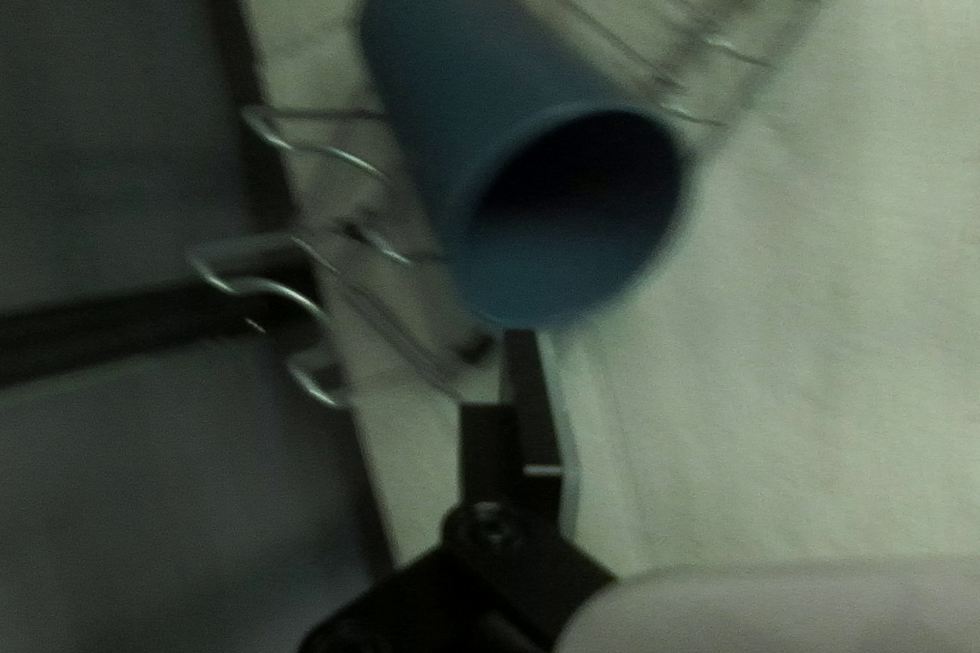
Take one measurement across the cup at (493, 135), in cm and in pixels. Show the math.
Real span ≈ 7.4 cm
Edges: (410, 171), (616, 82)
Span in the image = sqrt((616 - 410)^2 + (171 - 82)^2) = 224 px
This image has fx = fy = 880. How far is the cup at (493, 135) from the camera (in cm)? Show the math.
Distance from the camera = focal length * real span / span in the image = 880 * 7.4 / 224 = 29.1 cm
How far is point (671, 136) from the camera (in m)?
0.286
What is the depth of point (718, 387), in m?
0.382
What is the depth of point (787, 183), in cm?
34.8
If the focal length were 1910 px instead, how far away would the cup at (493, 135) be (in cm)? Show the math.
Distance from the camera = focal length * real span / span in the image = 1910 * 7.4 / 224 = 63.1 cm
